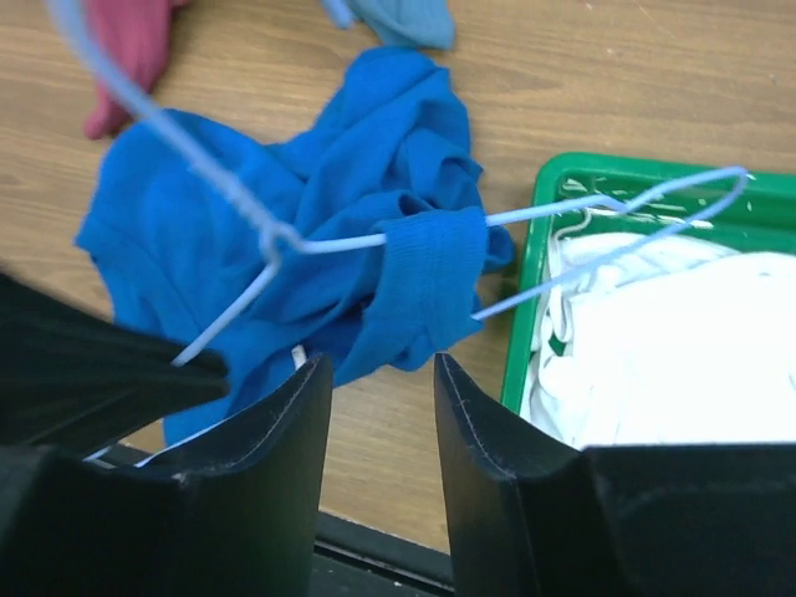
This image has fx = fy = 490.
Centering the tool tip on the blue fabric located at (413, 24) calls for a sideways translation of 1.6 cm right.
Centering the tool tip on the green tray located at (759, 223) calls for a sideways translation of 22.0 cm right.
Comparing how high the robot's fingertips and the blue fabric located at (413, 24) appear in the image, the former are lower.
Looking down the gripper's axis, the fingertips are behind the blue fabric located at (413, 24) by 26.7 cm.
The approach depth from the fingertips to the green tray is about 13.7 cm.
